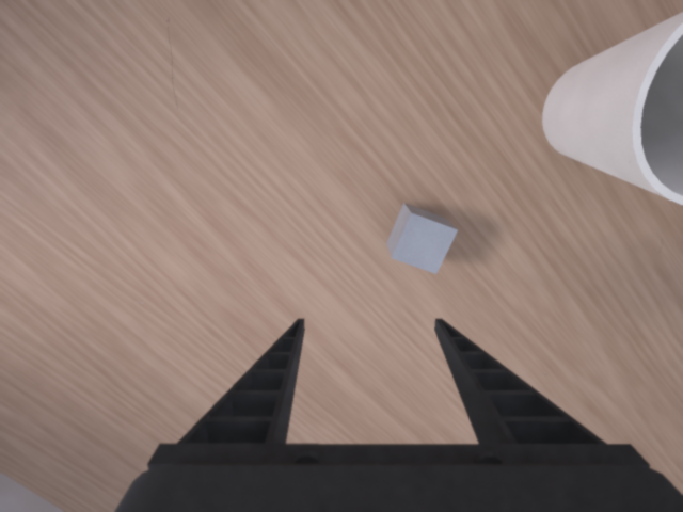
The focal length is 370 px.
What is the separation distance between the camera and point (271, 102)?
0.738ft

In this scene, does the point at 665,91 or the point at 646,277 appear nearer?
the point at 665,91

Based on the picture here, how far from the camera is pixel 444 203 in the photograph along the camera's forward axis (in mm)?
244

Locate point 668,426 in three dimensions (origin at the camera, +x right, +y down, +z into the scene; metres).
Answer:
(0.269, 0.140, 0.305)

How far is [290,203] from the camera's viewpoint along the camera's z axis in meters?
0.246

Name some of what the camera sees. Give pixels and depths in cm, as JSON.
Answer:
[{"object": "cup", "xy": [612, 111], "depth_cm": 15.3}, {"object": "cube", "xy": [421, 238], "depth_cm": 22.1}]

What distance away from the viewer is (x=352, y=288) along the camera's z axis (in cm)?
26.6

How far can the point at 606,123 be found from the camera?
15.7 centimetres

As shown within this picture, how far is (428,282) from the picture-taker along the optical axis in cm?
26.4

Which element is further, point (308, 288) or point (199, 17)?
point (308, 288)

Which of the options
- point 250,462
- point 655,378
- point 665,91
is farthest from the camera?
point 655,378

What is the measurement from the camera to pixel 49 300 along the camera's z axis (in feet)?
0.892

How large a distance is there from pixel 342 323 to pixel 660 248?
226mm

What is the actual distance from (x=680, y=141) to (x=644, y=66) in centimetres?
8.4

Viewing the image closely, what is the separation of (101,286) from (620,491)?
11.87 inches

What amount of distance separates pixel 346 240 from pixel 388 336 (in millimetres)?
82

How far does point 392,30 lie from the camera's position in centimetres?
21.1

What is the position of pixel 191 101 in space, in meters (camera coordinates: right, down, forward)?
(-0.091, -0.094, 0.225)
